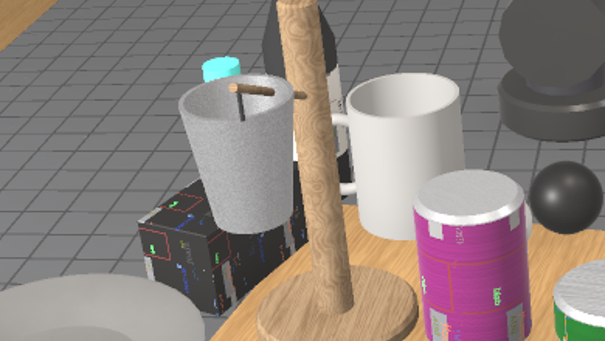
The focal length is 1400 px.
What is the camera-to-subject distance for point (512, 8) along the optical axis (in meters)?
1.195

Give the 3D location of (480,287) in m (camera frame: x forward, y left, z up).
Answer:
(0.917, -0.116, -0.077)

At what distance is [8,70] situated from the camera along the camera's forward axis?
155.6 cm

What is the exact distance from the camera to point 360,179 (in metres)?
1.106

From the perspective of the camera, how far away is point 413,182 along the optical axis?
3.542 ft

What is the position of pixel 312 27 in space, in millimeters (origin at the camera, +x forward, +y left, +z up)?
(900, -7, 92)

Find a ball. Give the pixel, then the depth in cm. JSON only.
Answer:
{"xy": [566, 197], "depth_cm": 104.7}

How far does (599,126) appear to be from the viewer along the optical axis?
122.0 centimetres

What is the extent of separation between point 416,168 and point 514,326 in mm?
181

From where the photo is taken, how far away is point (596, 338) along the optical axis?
914 millimetres

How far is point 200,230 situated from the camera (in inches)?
39.96

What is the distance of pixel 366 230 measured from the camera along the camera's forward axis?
1.126 metres
